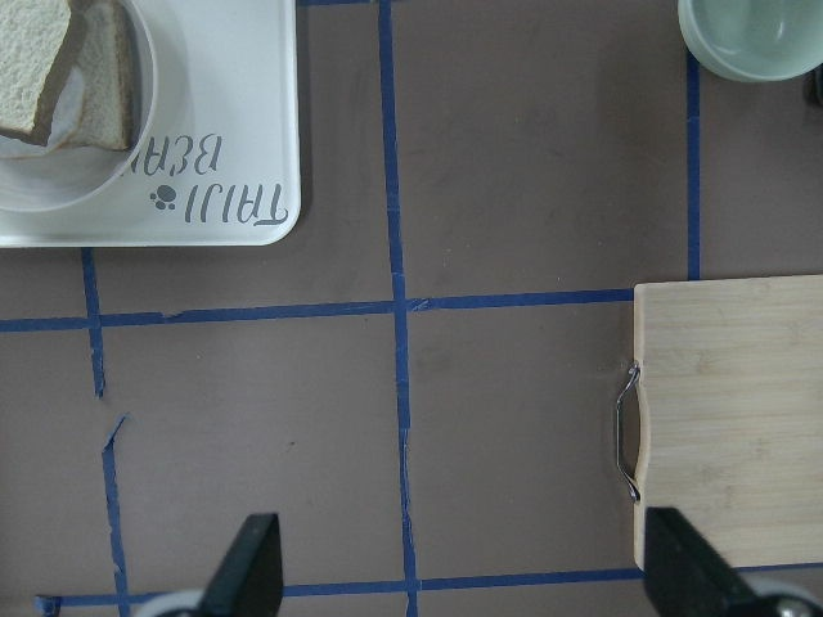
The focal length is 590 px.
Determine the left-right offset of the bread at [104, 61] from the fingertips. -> The left/right displacement of the bread at [104, 61] relative to the tool tip is 0.238 m to the left.
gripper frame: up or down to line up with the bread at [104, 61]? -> In the gripper's frame, the vertical direction toward the bread at [104, 61] is up.
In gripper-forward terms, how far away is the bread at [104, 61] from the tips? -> In the pointing direction, the distance still to close between the jaws and the bread at [104, 61] is 0.291 m.
